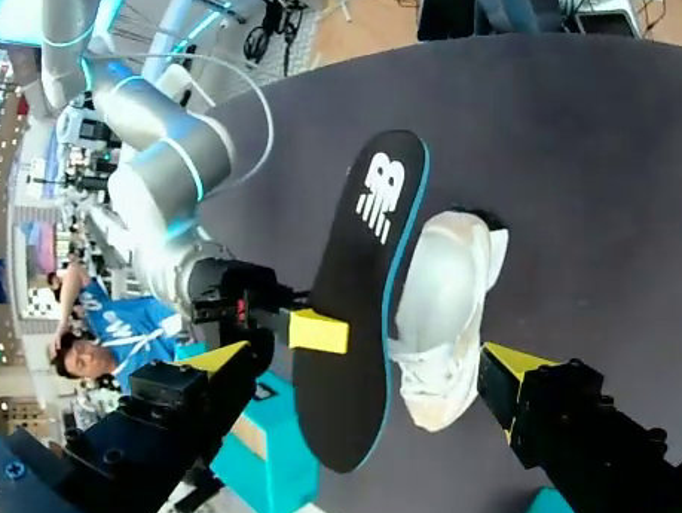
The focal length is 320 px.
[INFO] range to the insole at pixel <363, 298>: 8.1 inches.
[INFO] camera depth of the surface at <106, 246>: 122.1 inches.
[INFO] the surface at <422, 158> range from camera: 7.4 inches.
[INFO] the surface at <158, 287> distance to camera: 13.1 inches.
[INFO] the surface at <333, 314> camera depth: 8.8 inches.
